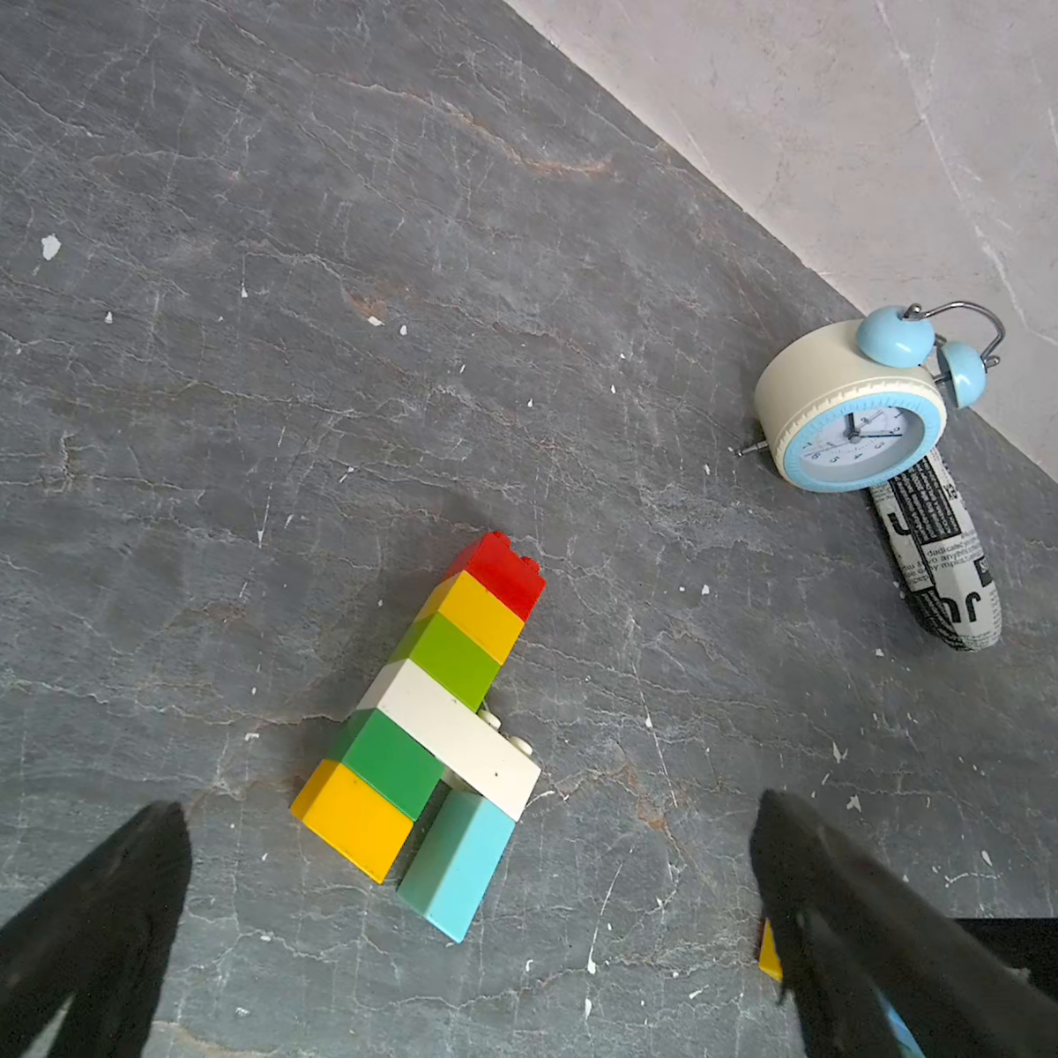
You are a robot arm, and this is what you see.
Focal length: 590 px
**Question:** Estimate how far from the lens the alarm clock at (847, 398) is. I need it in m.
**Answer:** 0.302m

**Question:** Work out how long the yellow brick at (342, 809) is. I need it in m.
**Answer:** 0.035m

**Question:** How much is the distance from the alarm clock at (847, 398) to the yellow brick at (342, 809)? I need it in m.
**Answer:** 0.295m

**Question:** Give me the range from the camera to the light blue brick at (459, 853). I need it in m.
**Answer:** 0.197m

